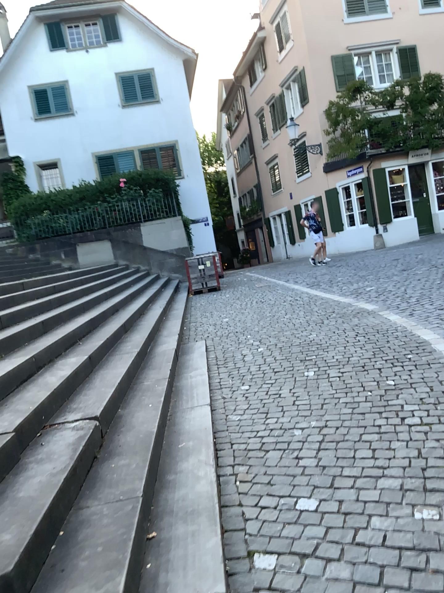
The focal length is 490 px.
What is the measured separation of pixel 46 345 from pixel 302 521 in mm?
2878

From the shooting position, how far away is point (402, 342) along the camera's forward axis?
4789 mm

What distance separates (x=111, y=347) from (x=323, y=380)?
2.15 metres

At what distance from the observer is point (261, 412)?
11.7 ft

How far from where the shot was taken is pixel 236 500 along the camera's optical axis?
8.02 ft

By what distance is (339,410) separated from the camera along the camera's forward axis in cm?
338

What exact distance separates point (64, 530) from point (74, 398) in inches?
57.8

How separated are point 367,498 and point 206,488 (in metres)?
0.79

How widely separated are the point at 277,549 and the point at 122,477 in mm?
822

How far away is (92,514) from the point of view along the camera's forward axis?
208 cm

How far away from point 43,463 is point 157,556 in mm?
738

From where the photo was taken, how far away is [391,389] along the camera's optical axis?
3604 mm

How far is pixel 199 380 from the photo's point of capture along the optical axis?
4.44 metres

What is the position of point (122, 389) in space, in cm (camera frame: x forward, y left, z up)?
(388, 78, -78)

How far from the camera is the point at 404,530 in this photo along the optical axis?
6.59 ft

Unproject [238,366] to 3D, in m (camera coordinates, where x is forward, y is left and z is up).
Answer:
(4.82, -0.17, -0.74)

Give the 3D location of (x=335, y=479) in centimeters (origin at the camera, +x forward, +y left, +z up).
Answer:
(248, -58, -95)

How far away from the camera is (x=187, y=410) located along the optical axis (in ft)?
12.0
